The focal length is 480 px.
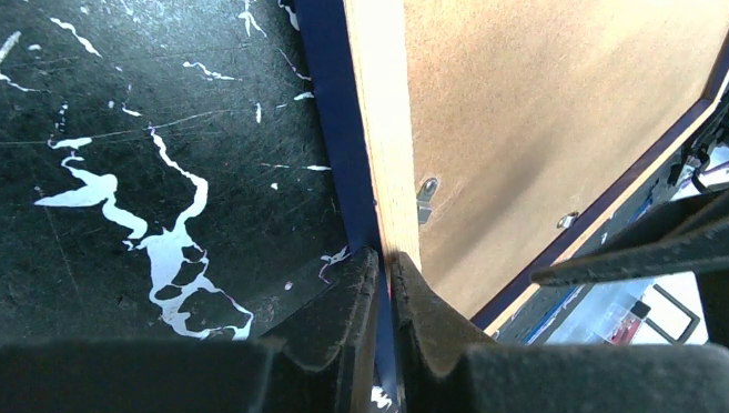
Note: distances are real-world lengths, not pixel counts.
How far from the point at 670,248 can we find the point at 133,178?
139mm

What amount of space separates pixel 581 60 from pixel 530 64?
39mm

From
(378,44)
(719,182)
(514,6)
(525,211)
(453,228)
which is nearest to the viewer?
(378,44)

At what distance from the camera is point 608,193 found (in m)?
0.302

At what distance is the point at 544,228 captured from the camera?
10.15 inches

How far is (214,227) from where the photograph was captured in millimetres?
120

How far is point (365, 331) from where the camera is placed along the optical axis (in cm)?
10.4

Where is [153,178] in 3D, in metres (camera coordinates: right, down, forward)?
(-0.044, -0.006, 0.103)

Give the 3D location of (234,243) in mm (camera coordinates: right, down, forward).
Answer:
(-34, 10, 128)

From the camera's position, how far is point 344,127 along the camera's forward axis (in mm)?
117

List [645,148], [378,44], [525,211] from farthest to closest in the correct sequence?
[645,148], [525,211], [378,44]

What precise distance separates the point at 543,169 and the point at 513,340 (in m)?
0.212

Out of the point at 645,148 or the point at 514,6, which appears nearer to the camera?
the point at 514,6

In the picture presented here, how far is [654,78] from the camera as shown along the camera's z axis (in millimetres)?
258

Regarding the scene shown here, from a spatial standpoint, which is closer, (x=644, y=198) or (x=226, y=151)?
(x=226, y=151)

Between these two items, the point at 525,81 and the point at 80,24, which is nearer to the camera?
the point at 80,24

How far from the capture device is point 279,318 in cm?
15.7

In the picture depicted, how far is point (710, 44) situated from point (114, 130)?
358mm

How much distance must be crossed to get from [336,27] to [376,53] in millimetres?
11

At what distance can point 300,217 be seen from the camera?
0.139 m

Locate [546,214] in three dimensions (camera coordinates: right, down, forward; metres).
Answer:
(0.096, 0.004, 0.249)

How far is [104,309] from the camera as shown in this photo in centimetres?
11.2
